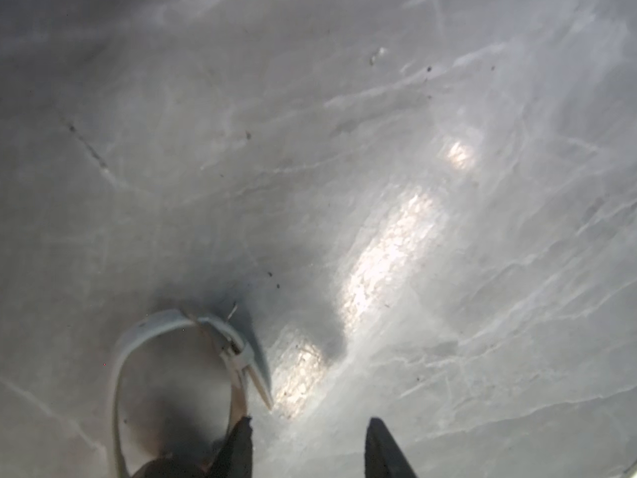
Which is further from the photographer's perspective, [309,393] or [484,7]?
[309,393]

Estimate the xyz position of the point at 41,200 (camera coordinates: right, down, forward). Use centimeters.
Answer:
(-7.3, -0.9, 8.8)

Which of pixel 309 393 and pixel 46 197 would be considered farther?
pixel 309 393

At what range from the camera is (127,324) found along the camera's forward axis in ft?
0.327

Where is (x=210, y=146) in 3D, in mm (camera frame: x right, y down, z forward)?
(-29, -23, 90)

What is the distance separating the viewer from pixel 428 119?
0.319 ft

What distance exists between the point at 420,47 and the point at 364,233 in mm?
50

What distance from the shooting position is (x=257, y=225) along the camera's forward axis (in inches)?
3.85

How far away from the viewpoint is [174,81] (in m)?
0.085

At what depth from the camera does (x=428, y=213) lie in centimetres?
10.5

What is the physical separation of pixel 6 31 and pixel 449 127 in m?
0.113

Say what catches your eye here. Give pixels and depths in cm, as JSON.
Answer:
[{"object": "pale watch", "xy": [149, 324], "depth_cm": 10.0}]

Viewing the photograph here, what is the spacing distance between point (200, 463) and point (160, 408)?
0.084ft

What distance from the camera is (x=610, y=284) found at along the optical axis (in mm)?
122

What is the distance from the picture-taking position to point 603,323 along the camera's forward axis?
126 mm

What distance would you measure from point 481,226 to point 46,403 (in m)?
0.147

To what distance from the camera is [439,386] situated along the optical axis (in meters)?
0.123
